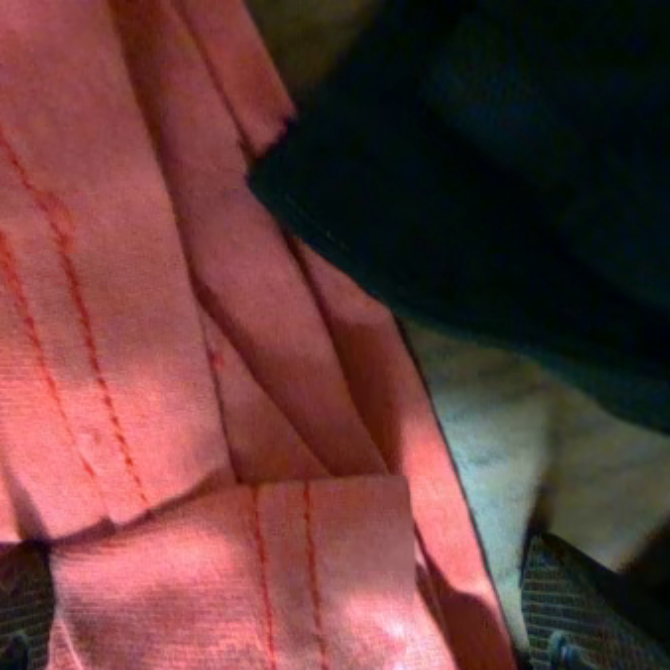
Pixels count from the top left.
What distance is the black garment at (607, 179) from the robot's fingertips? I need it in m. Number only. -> 0.069
